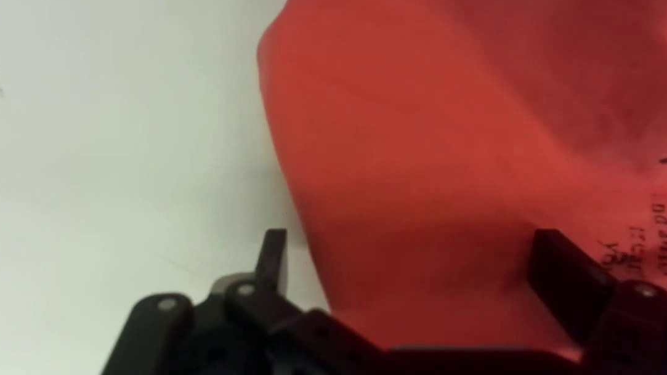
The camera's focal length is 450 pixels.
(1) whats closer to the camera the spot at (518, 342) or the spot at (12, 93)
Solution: the spot at (518, 342)
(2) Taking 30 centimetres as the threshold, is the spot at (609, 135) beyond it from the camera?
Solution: no
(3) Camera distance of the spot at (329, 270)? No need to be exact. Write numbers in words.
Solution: fifteen centimetres
